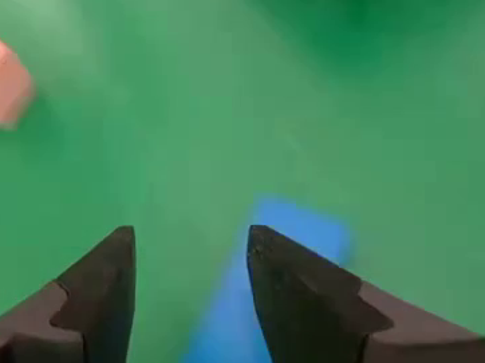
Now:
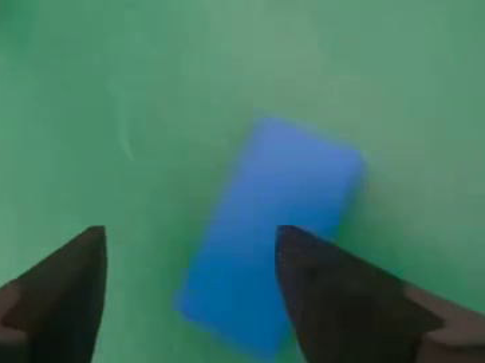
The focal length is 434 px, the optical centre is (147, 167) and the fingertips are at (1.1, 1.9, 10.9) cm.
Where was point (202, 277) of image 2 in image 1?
[203, 344]
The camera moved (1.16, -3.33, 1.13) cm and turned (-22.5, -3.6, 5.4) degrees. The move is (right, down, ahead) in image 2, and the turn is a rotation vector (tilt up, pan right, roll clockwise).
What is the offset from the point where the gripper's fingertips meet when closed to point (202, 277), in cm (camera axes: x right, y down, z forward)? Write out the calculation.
In image 1: (203, 344)
Lens distortion: small
Without the rotation = (203, 344) rotated by (22.5, 3.6, -5.4) degrees = (234, 159)
Shift in y = 159 - 277 = -118 px
Pixels from centre = 159 - 167 = -8 px
Depth = (focal length × move down - pixels from centre × move ahead) / shift = (434 × (-3.33) - (-8) × 1.13) / (-118) = (-1445.22 - (-9.04)) / (-118) = -1436.18 / (-118) = 12.2 cm
Right of the camera = (x - centre x) × depth / focal length = (202 - 147) × 12.2 / 434 = 1.5 cm
Down from the camera = (y - centre y) × depth / focal length = (277 - 167) × 12.2 / 434 = 3.1 cm
From the fingertips = (right, down, depth) - fingertips = (1.5, 3.1, 12.2) - (1.1, 1.9, 10.9) = (0.4, 1.2, 1.3) cm
Between the fingers? maybe
